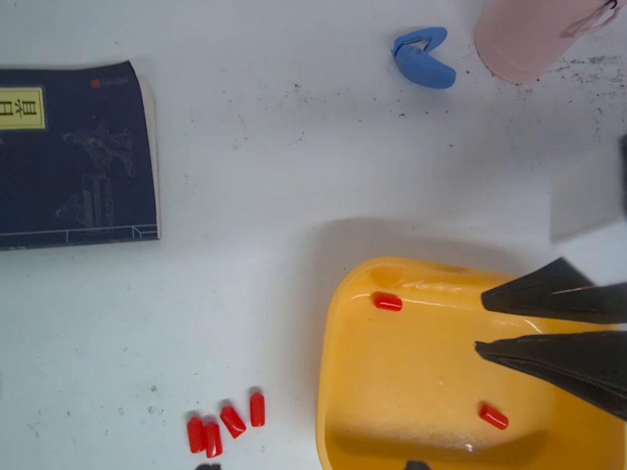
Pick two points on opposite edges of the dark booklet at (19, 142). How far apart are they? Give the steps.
Physical span ~ 13.3 cm
Endpoints: (15, 69), (27, 247)
Span in the image = sqrt((27 - 15)**2 + (247 - 69)**2) = 178 px
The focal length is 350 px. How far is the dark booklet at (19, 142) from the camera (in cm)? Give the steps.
Depth = focal length * physical span / span in the image = 350 * 13.3 / 178 = 26.2 cm
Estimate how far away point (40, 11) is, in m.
0.306
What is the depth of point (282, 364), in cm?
29.3
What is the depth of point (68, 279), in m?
0.275
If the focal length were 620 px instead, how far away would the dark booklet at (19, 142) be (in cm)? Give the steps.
Depth = focal length * physical span / span in the image = 620 * 13.3 / 178 = 46.3 cm
